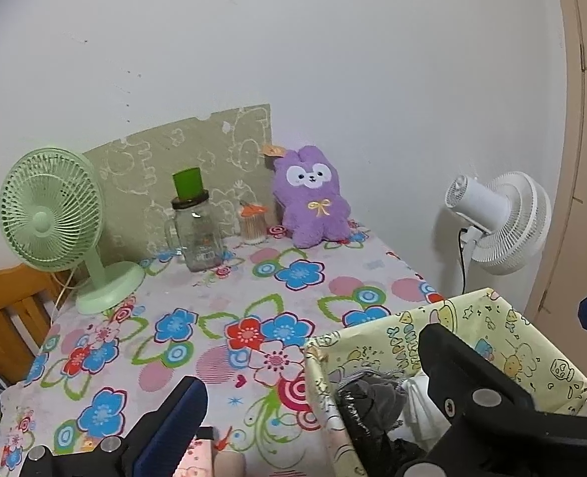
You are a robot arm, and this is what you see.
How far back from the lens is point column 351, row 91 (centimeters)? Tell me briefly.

Point column 351, row 91 appears at a camera distance of 63.6 centimeters.

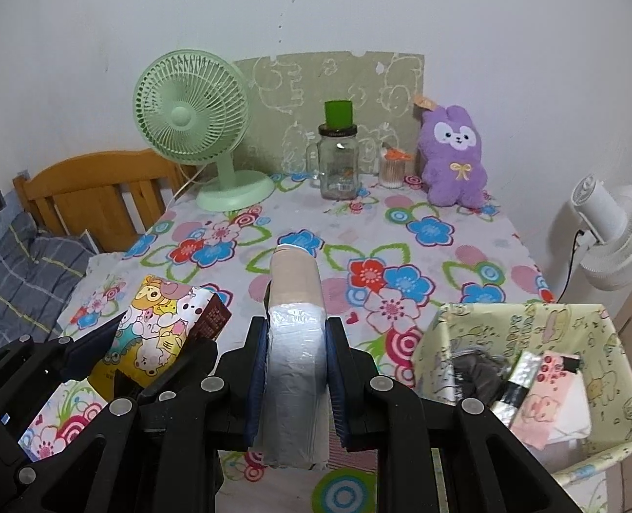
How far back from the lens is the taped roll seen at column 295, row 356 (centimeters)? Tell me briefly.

The taped roll seen at column 295, row 356 appears at a camera distance of 10.2 centimeters.

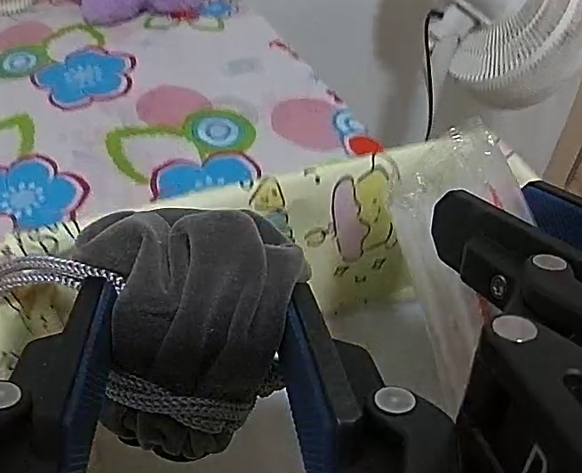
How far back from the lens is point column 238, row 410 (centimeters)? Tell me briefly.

Point column 238, row 410 appears at a camera distance of 11.5 centimeters.

